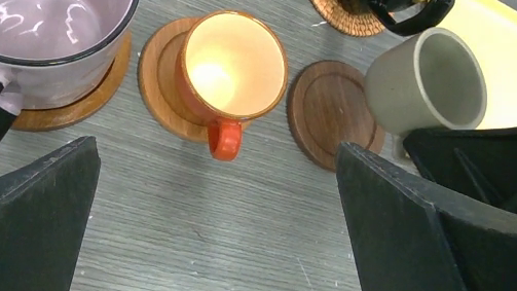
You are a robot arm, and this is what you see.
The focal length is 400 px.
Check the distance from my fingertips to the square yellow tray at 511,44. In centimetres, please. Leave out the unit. 42.5
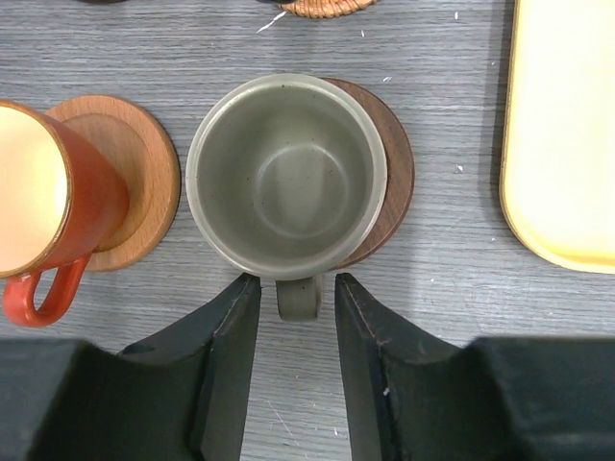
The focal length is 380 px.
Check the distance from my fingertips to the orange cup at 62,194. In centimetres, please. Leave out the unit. 8.9
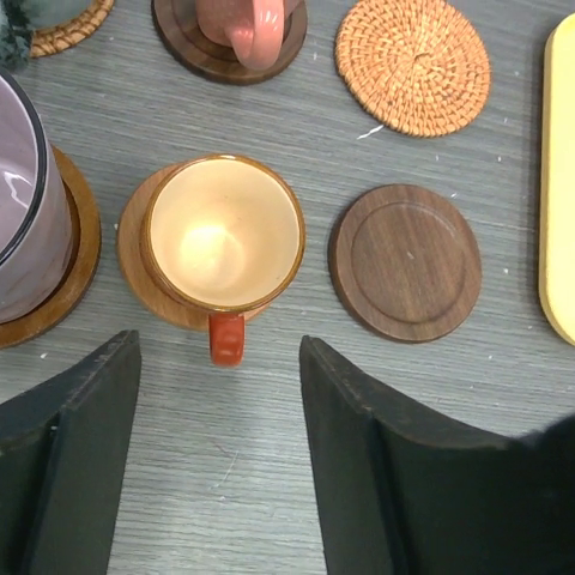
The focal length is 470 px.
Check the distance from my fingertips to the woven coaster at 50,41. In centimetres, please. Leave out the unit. 19.5
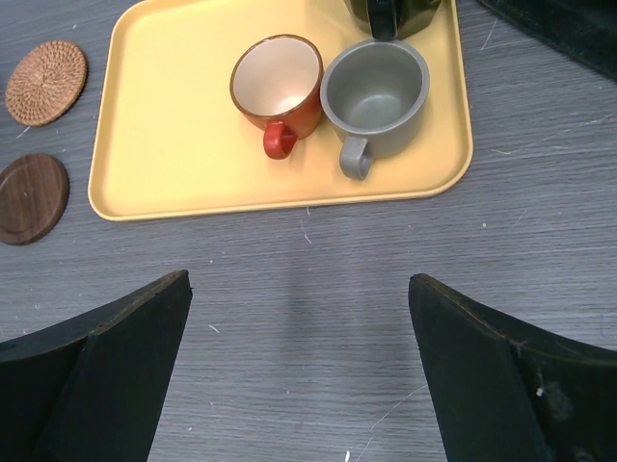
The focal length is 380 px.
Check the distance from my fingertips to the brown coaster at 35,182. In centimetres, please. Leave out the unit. 32.8
